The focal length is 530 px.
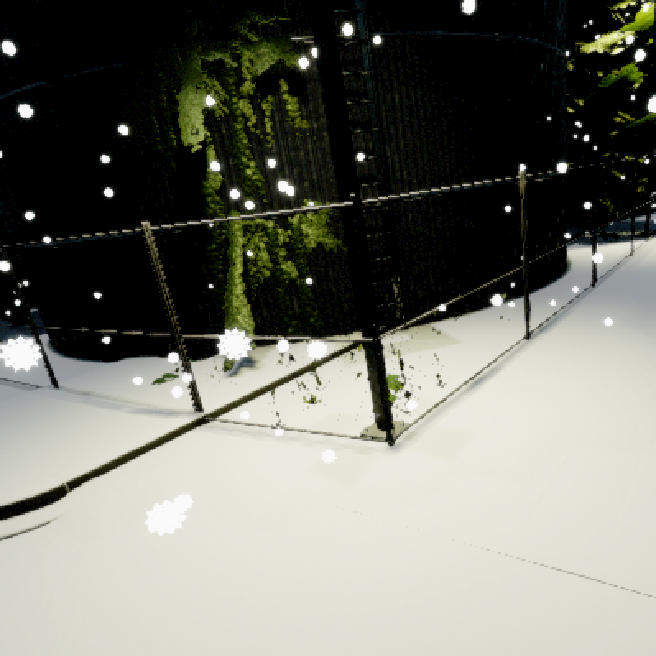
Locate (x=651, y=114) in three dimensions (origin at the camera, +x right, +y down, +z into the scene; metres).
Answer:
(12.51, -8.12, 19.86)

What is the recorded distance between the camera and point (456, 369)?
9.28 meters

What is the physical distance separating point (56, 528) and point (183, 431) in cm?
231

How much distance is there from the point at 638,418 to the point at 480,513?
111 inches

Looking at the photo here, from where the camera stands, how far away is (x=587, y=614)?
3601 millimetres

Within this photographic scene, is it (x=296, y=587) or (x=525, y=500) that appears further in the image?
(x=525, y=500)

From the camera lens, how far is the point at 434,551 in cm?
470

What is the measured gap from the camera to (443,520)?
17.0 ft

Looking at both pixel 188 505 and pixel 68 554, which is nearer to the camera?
pixel 188 505

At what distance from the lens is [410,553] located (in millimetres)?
4754

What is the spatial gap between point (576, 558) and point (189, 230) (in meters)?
10.3

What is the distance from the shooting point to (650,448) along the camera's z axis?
18.7ft

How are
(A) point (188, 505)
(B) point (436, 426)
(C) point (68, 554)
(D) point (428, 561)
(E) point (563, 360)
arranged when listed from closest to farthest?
(D) point (428, 561) < (A) point (188, 505) < (C) point (68, 554) < (B) point (436, 426) < (E) point (563, 360)

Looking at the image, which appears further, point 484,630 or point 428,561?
point 428,561

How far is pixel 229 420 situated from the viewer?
28.8 feet

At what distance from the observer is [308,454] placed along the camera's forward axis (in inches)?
276

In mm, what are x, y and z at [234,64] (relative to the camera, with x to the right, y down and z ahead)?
(-1624, -4803, 10936)

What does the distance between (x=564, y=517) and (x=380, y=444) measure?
265cm

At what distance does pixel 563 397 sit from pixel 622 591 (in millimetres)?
3875

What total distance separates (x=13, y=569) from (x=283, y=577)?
313 cm

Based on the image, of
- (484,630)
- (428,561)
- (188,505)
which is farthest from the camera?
(188,505)

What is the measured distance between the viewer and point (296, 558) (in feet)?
16.6

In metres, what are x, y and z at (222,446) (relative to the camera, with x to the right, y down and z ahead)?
(-1.48, 1.77, 7.80)
